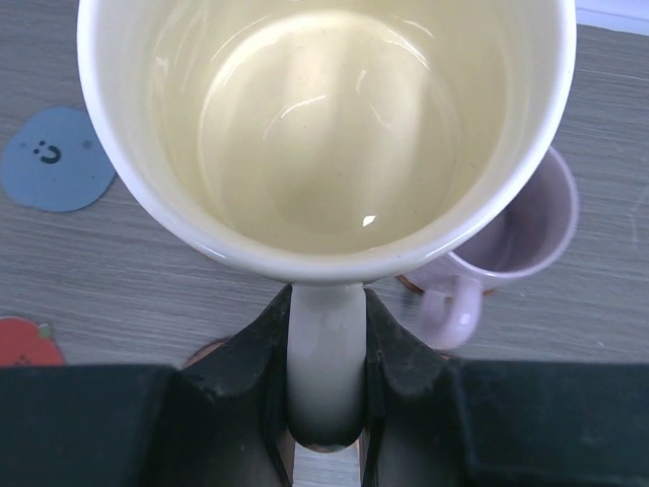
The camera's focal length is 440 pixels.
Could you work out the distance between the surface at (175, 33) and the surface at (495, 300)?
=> 293 mm
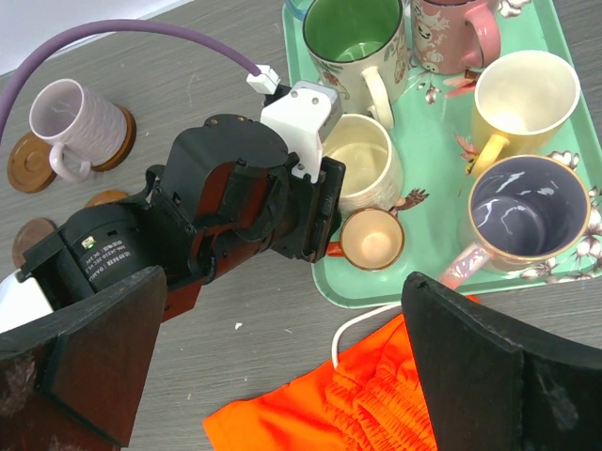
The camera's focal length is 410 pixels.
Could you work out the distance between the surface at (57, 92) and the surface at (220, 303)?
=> 372 mm
